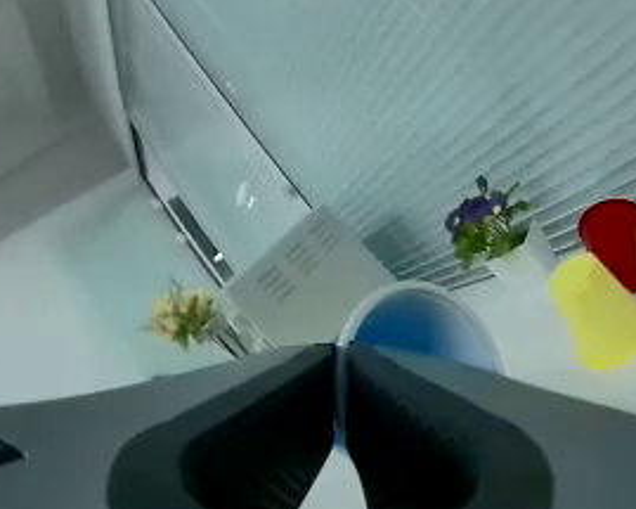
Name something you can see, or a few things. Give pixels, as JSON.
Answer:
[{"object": "light blue cup", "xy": [419, 325]}]

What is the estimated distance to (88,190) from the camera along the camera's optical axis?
2.617 meters

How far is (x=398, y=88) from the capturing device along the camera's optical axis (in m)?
0.489

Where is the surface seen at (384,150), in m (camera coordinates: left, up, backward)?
(-0.115, 0.178, -0.593)

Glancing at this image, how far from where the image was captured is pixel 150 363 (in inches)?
98.30

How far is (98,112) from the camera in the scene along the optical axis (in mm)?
2727

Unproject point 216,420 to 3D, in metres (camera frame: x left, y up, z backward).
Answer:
(0.022, -0.037, -0.078)

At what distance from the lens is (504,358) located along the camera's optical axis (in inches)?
14.37

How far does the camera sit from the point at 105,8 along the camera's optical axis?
3.879 ft

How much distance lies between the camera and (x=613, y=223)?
278mm

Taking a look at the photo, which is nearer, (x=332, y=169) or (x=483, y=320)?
(x=483, y=320)

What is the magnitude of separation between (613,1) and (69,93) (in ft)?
11.610

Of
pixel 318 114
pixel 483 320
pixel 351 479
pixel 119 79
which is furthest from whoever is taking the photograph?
pixel 119 79

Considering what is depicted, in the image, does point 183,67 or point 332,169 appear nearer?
point 332,169

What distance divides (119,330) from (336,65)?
2586mm

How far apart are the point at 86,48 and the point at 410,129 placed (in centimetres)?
238.2

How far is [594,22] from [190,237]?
2825mm

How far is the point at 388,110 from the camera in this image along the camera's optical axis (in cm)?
52.7
